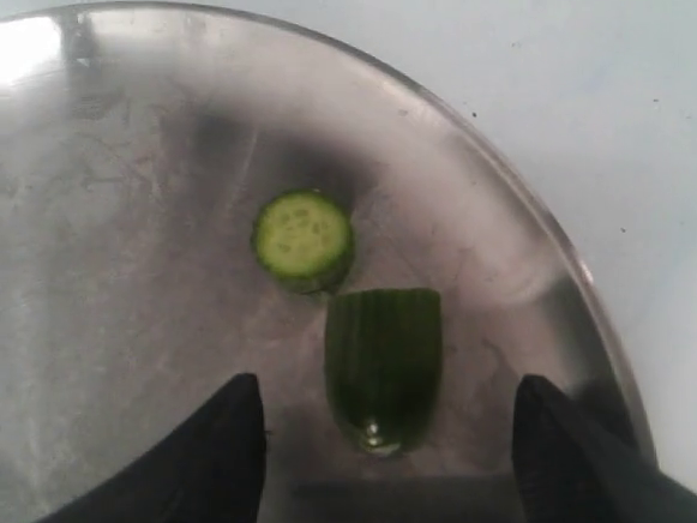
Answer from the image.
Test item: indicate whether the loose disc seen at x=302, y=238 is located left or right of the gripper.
left
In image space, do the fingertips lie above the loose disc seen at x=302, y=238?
no
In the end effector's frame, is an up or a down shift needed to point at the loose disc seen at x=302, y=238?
up
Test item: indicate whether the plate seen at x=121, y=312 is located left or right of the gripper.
left
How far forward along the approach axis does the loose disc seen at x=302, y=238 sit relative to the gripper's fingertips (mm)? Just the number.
27
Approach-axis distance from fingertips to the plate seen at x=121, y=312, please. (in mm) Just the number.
30
